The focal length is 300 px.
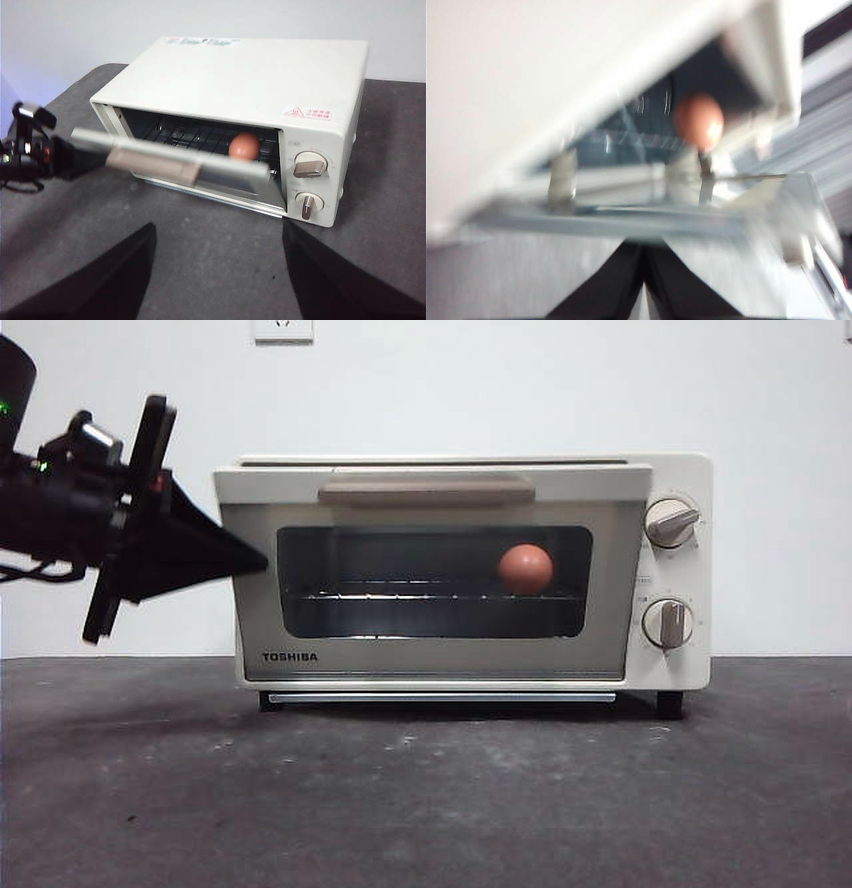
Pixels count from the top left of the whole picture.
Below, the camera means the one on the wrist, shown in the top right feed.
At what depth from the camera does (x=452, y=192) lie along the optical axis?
13.5cm

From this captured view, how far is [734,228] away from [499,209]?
110mm

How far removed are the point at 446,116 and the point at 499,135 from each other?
0.069 feet

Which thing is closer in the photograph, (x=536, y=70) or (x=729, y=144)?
(x=536, y=70)

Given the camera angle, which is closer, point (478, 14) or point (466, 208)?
point (478, 14)

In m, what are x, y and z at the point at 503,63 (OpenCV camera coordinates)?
(-0.051, -0.036, 0.111)

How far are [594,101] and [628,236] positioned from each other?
0.175ft

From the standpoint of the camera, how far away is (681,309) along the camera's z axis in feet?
0.22

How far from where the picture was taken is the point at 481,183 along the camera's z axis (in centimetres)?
13.4

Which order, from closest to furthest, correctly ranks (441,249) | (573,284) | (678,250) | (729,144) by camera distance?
(441,249) → (573,284) → (729,144) → (678,250)

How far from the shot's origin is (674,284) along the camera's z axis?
0.08 metres

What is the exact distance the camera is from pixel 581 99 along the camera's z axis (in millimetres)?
118

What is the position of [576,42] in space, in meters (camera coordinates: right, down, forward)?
(-0.024, -0.041, 0.107)

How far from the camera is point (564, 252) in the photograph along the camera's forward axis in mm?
255

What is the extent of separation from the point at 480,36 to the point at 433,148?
52 mm

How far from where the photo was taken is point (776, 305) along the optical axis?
656 millimetres

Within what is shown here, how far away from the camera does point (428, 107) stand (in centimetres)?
11.9
